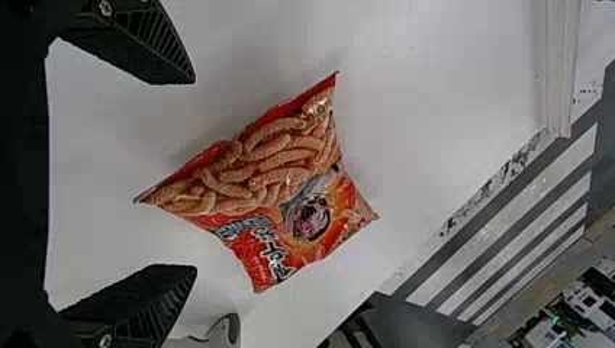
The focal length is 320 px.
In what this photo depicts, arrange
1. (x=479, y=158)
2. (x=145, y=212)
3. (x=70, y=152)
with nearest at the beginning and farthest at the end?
(x=70, y=152)
(x=145, y=212)
(x=479, y=158)

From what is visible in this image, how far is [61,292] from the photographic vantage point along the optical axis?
0.953 ft

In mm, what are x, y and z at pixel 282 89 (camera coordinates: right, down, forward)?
(-28, -76, 288)

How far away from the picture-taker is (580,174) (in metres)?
3.206

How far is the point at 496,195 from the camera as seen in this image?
8.293ft

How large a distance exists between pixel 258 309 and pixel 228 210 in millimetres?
267

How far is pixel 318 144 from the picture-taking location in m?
0.253

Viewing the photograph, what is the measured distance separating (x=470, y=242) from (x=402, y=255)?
8.780 ft

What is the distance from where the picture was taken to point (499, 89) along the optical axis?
430 millimetres

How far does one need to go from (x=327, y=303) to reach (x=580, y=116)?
9.348 feet

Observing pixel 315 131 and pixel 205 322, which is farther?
pixel 205 322

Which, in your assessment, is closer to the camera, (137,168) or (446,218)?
(137,168)

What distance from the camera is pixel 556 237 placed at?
4264 mm

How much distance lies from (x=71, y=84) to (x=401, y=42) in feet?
0.933

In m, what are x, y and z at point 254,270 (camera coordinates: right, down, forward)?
(-0.059, 0.100, 0.321)

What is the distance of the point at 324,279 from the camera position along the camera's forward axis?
19.39 inches

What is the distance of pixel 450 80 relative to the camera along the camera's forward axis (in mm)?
378

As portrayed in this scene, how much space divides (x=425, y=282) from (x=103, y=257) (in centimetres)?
304.2

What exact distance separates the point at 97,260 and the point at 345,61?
0.299 m

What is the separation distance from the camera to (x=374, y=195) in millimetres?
435

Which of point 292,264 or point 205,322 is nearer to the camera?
point 292,264

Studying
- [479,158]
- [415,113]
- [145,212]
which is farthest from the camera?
[479,158]

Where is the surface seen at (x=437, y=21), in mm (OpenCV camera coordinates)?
(129, -156, 322)
